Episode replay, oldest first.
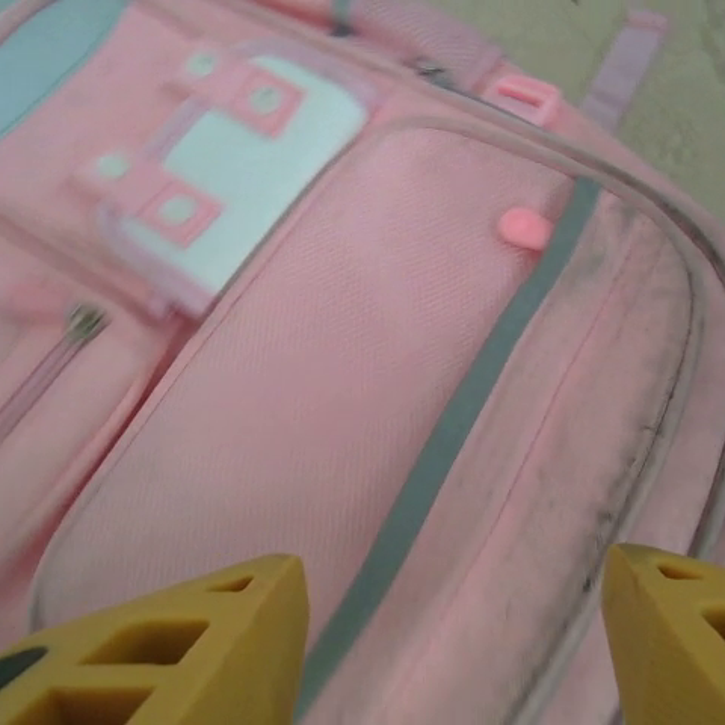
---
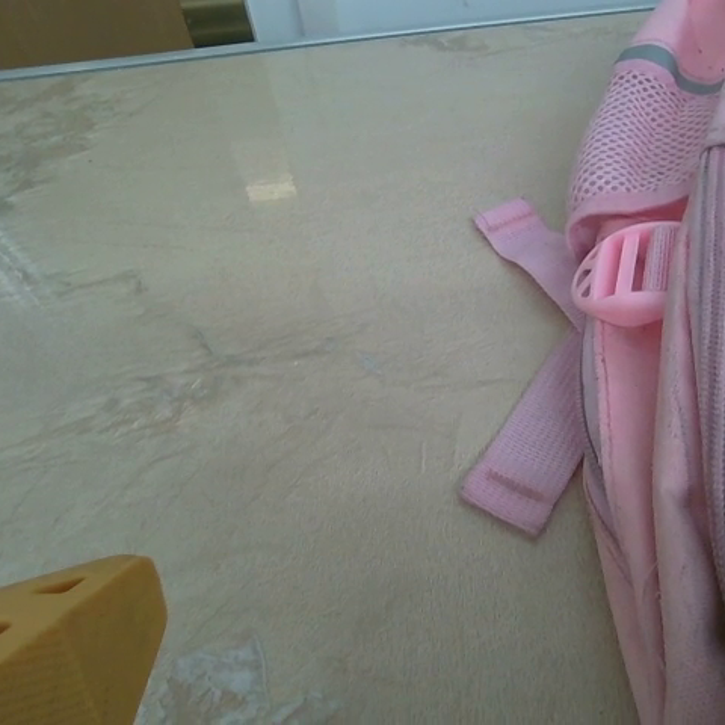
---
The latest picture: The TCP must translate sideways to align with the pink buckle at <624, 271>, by 4.9 centimeters right.
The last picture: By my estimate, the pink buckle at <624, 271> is 17.3 centimeters from the camera.
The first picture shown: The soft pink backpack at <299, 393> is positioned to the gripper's left.
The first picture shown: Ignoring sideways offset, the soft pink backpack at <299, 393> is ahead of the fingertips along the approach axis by 9.8 centimeters.
